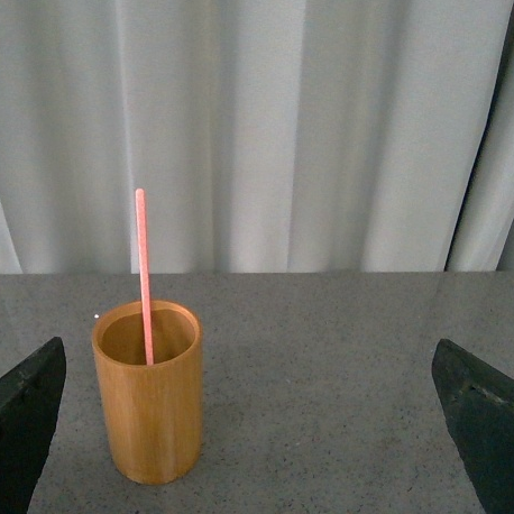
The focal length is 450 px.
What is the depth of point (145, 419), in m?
0.329
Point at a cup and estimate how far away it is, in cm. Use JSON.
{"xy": [152, 402], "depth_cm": 32.2}
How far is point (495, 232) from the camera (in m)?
0.619
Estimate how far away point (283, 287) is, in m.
0.617
